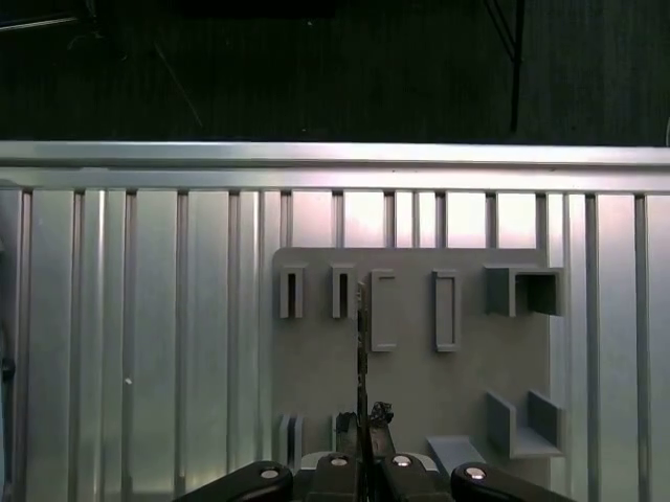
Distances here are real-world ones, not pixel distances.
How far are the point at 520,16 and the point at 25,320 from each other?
3.615ft

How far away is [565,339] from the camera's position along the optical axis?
316 mm

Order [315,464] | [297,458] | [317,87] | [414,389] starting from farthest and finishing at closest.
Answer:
[317,87]
[414,389]
[297,458]
[315,464]

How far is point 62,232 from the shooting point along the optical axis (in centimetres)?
30.9

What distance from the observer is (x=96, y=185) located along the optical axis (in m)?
0.312

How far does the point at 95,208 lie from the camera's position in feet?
1.023

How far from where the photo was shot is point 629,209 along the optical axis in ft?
1.054

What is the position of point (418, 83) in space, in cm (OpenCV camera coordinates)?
(23.2, -47.6, 113.2)

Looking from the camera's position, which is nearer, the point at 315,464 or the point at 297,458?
the point at 315,464

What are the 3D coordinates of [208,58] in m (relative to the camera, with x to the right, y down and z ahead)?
(-0.340, -0.542, 1.124)

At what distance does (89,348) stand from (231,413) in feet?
0.384

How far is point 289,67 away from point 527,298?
1016mm

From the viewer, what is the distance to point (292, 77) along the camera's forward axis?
3.690ft

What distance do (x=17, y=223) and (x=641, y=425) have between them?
1.643ft

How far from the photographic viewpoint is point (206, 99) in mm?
1123

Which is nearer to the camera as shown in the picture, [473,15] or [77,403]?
[77,403]

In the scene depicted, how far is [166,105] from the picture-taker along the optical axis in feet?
3.683

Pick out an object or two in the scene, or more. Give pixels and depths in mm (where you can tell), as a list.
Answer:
- plate [419,366]: 308 mm
- ram [362,335]
